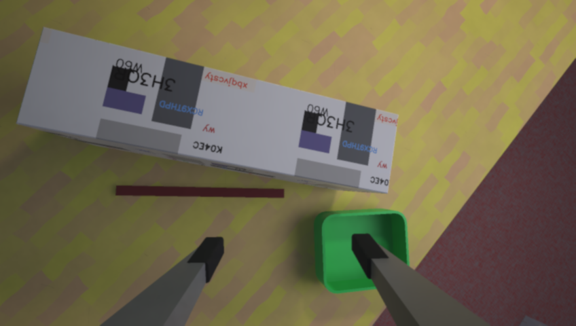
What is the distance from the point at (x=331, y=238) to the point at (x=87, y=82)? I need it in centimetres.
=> 27 centimeters
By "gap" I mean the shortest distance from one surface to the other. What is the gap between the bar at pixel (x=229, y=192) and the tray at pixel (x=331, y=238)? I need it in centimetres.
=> 4 centimeters
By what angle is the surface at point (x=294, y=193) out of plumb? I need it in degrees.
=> 90 degrees
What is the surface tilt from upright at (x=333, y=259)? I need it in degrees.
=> 90 degrees
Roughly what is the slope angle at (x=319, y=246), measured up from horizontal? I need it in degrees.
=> 89 degrees
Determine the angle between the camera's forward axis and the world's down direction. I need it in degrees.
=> 12 degrees
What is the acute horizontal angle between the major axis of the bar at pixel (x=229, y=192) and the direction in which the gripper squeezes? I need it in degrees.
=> 3 degrees
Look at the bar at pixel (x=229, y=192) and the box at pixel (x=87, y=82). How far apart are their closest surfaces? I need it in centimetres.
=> 1 centimeter
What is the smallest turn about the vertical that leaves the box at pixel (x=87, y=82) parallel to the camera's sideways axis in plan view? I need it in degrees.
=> 10 degrees
